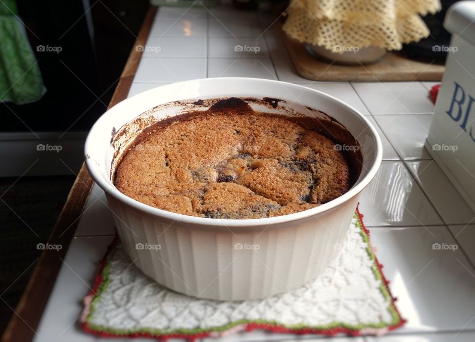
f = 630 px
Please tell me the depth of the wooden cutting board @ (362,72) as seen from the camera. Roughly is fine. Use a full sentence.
Seen from the camera, the wooden cutting board @ (362,72) lies at a depth of 32 inches.
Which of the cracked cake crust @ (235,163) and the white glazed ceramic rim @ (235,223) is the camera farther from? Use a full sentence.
From the camera's viewpoint, the farther of the cracked cake crust @ (235,163) and the white glazed ceramic rim @ (235,223) is the cracked cake crust.
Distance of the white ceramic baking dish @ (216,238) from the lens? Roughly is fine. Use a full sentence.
The z-distance from the camera to the white ceramic baking dish @ (216,238) is 17 inches.
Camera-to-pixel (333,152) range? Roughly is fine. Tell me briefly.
The z-distance from the camera to pixel (333,152) is 21 inches.
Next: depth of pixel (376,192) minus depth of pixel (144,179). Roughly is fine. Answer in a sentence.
The depth of pixel (376,192) minus the depth of pixel (144,179) comes out to 3 inches.
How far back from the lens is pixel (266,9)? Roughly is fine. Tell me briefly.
Pixel (266,9) sits 42 inches from the camera.
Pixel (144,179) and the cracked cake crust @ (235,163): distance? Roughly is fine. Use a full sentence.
The estimated distance from the cracked cake crust @ (235,163) to pixel (144,179) is 3 inches.
